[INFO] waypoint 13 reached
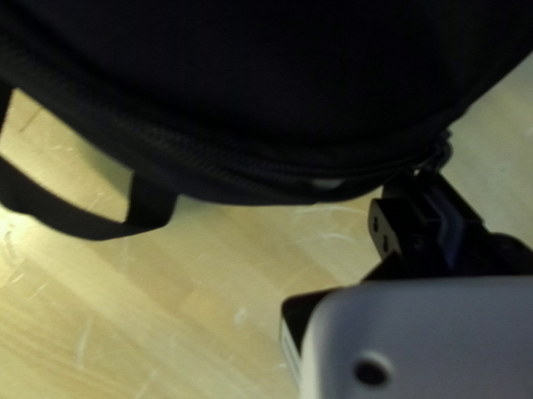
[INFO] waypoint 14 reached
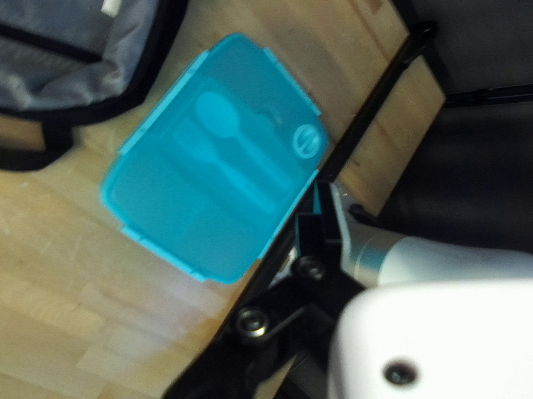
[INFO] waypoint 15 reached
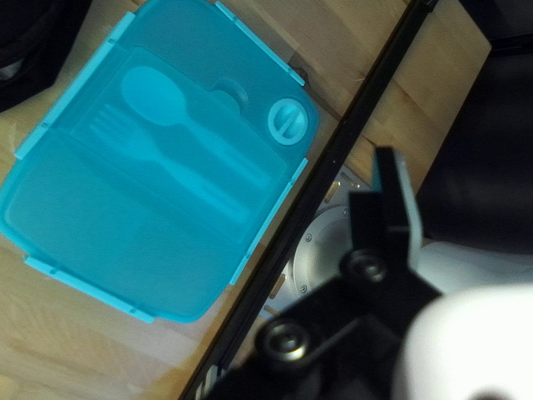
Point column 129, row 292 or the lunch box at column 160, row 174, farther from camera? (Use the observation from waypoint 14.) point column 129, row 292
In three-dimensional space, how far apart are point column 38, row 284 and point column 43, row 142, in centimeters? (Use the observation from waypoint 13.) 8.8 centimeters
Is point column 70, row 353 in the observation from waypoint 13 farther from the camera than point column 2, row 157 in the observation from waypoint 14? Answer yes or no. no
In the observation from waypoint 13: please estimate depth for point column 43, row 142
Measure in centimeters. 22.7 centimeters
